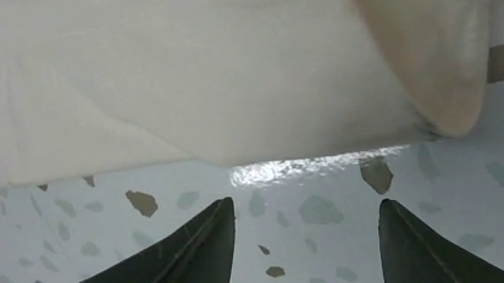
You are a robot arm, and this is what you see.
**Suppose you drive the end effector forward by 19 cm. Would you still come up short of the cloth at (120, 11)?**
no

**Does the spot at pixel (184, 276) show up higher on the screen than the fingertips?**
No.

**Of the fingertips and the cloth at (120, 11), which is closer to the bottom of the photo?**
The fingertips are closer to the bottom edge than the cloth at (120, 11).

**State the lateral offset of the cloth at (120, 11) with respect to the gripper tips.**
Estimate: 80 mm to the left.

